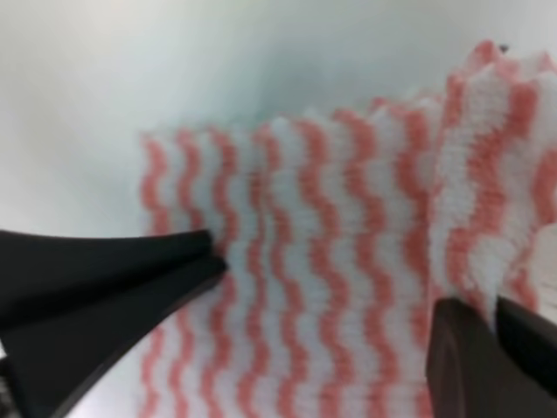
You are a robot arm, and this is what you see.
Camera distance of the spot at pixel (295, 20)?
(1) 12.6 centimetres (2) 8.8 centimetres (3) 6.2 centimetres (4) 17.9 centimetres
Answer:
(4)
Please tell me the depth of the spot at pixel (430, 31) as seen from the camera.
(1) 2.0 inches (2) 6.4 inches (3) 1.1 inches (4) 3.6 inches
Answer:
(2)
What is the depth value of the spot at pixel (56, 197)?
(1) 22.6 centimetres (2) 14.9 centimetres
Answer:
(1)
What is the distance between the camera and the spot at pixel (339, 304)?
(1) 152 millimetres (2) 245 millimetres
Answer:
(1)
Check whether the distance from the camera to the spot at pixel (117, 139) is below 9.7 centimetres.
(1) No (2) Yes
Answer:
(1)
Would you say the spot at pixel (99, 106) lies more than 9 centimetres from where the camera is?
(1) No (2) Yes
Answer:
(2)
